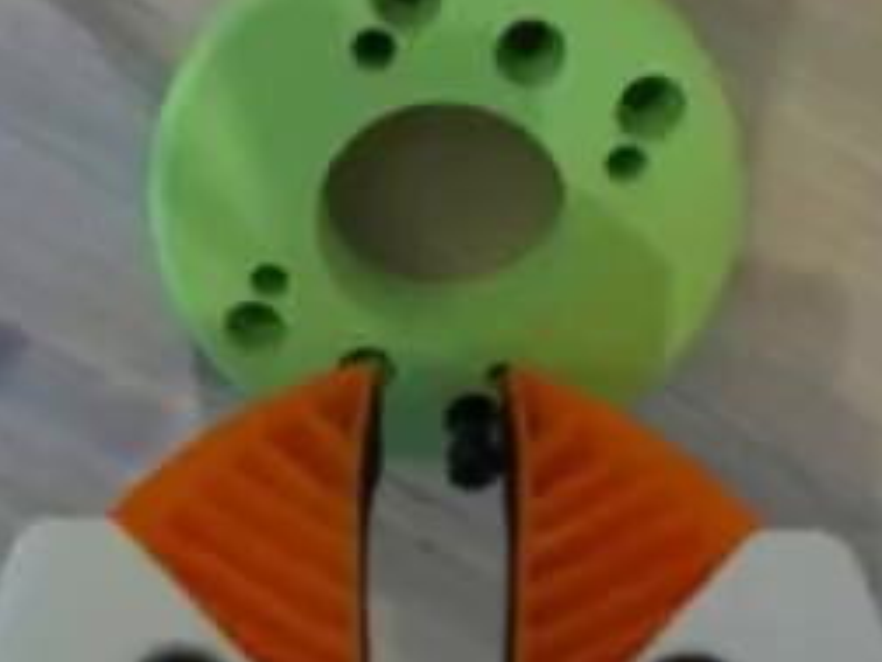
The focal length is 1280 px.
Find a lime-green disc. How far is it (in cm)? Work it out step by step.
Pixel: (449, 5)
Endpoints: (160, 247), (719, 91)
Size in the image = √((719 − 160)² + (247 − 91)²) = 580 px
Physical size ≈ 8.5 cm
Depth = focal length × physical size ÷ size in the image = 1280 × 8.5 ÷ 580 = 18.8 cm
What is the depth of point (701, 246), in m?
0.192
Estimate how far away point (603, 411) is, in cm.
18.2
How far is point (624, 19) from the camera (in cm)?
17.6
